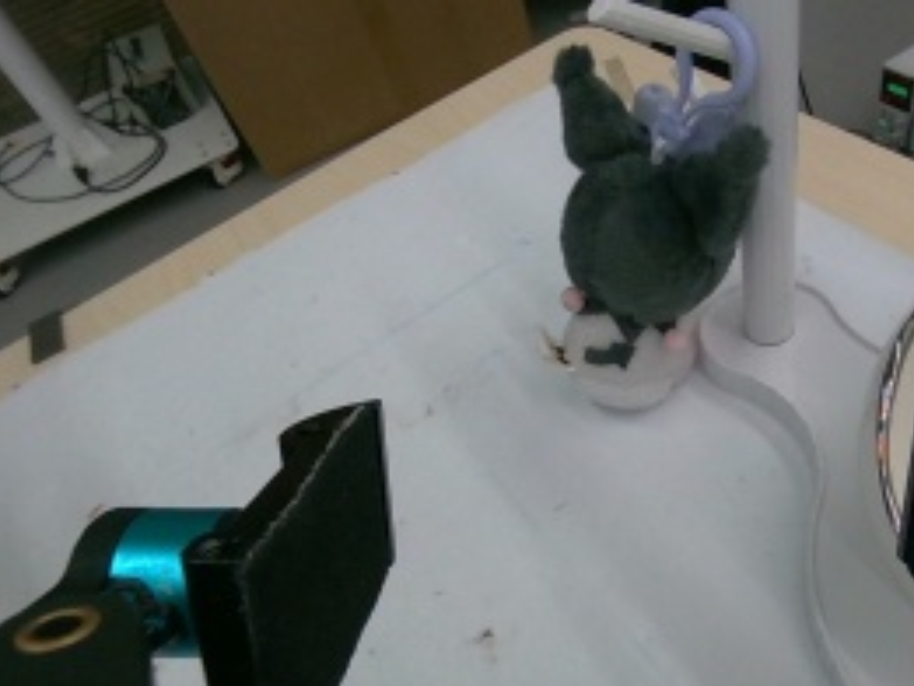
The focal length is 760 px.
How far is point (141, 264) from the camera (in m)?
1.633
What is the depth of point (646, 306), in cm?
26.8
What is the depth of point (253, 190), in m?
1.707
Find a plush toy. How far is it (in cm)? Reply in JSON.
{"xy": [656, 211], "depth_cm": 24.7}
